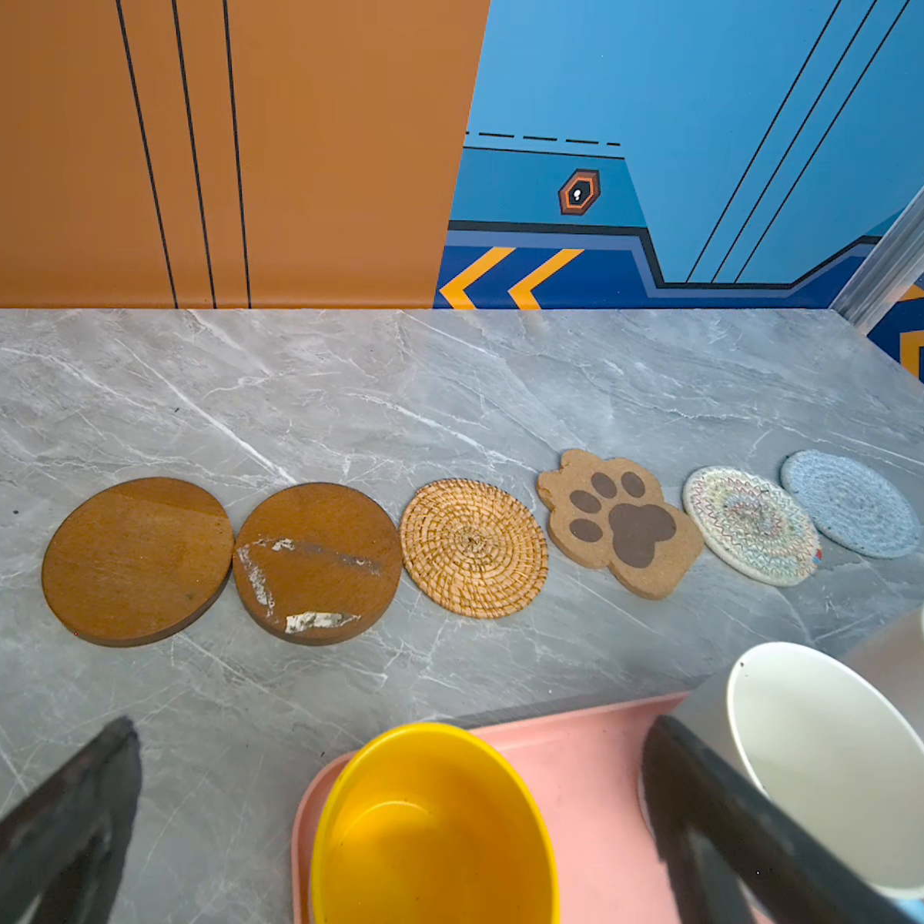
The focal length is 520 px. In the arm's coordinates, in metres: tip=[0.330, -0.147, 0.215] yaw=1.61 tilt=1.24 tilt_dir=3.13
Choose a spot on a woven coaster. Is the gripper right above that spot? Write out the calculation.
Woven coaster: pixel (758, 530)
Where the gripper would land: (325, 895)
Gap right in the picture ~ 0.321 m
Gap up in the picture ~ 0.211 m
Picture right, in the arm's axes = (cos(yaw), sin(yaw)) = (cos(1.61), sin(1.61)) = (-0.039, 0.999)
Picture up, in the arm's axes = (-sin(yaw), cos(yaw)) = (-0.999, -0.039)
Move = gap right * picture right + gap up * picture up = 0.321 * (-0.039, 0.999) + 0.211 * (-0.999, -0.039) = (-0.223, 0.312) m
New position = tip + move = (0.330, -0.147) + (-0.223, 0.312) = (0.107, 0.165) m
Length of the move = sqrt((-0.223)**2 + 0.312**2) = 0.384 m
Lined up (within 0.02 m)? 0.384 >= 0.02, so no
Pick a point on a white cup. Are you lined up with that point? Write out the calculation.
White cup: pixel (799, 723)
Where the gripper would land: (325, 895)
Gap right in the picture ~ 0.211 m
Gap up in the picture ~ 0.053 m
Picture right, in the arm's axes = (cos(yaw), sin(yaw)) = (cos(1.61), sin(1.61)) = (-0.039, 0.999)
Picture up, in the arm's axes = (-sin(yaw), cos(yaw)) = (-0.999, -0.039)
Move = gap right * picture right + gap up * picture up = 0.211 * (-0.039, 0.999) + 0.053 * (-0.999, -0.039) = (-0.061, 0.209) m
New position = tip + move = (0.330, -0.147) + (-0.061, 0.209) = (0.269, 0.062) m
Length of the move = sqrt((-0.061)**2 + 0.209**2) = 0.218 m
Lined up (within 0.02 m)? 0.218 >= 0.02, so no
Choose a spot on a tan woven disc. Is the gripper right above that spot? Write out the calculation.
Tan woven disc: pixel (476, 553)
Where the gripper would land: (325, 895)
Gap right in the picture ~ 0.090 m
Gap up in the picture ~ 0.176 m
Picture right, in the arm's axes = (cos(yaw), sin(yaw)) = (cos(1.61), sin(1.61)) = (-0.039, 0.999)
Picture up, in the arm's axes = (-sin(yaw), cos(yaw)) = (-0.999, -0.039)
Move = gap right * picture right + gap up * picture up = 0.090 * (-0.039, 0.999) + 0.176 * (-0.999, -0.039) = (-0.179, 0.083) m
New position = tip + move = (0.330, -0.147) + (-0.179, 0.083) = (0.151, -0.064) m
Length of the move = sqrt((-0.179)**2 + 0.083**2) = 0.197 m
Lined up (within 0.02 m)? 0.197 >= 0.02, so no
